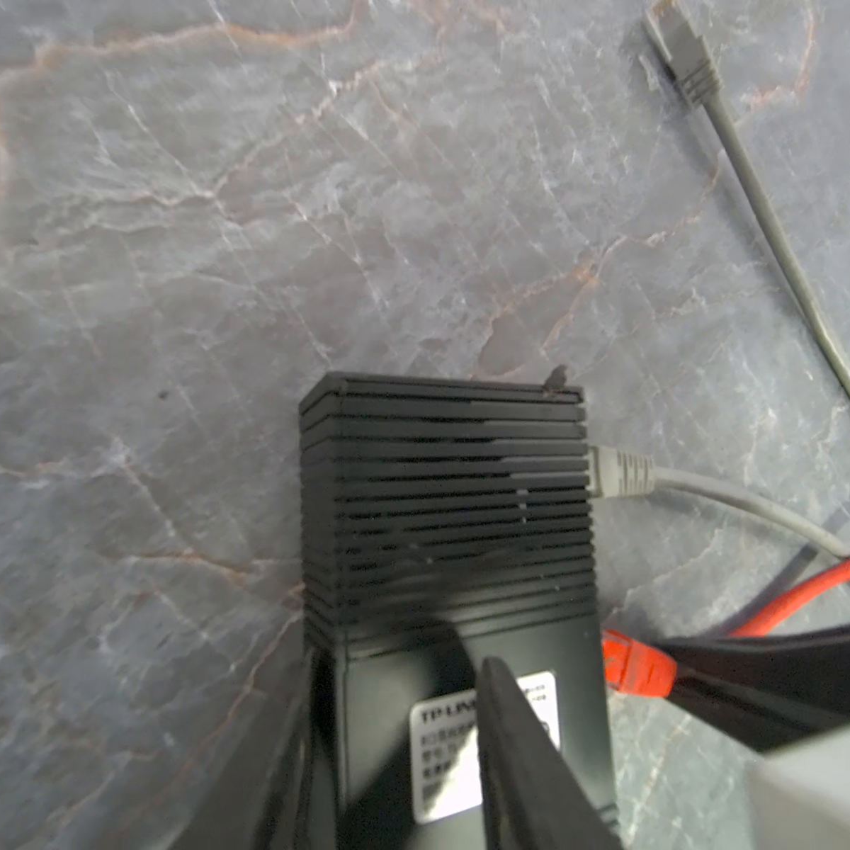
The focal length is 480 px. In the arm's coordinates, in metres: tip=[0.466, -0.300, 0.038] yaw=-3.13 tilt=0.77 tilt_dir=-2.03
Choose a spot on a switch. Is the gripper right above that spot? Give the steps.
Switch: pixel (441, 500)
Spot straight below the gripper: (383, 695)
Error right in the image ≈ 0.010 m
Error up in the image ≈ 0.036 m
Image right, in the arm's axes = (cos(yaw), sin(yaw)) = (cos(-3.13), sin(-3.13)) = (-1.000, -0.012)
Image up, in the arm's axes = (-sin(yaw), cos(yaw)) = (0.012, -1.000)
Move = error right × image right + error up × image up = 0.010 × (-1.000, -0.012) + 0.036 × (0.012, -1.000) = (-0.010, -0.036) m
Goal = tip + move = (0.466, -0.300) + (-0.010, -0.036) = (0.456, -0.336) m
Distance to move = √((-0.010)² + (-0.036)²) = 0.037 m
Lined up (within 0.02 m)? 0.037 ≥ 0.02, so no
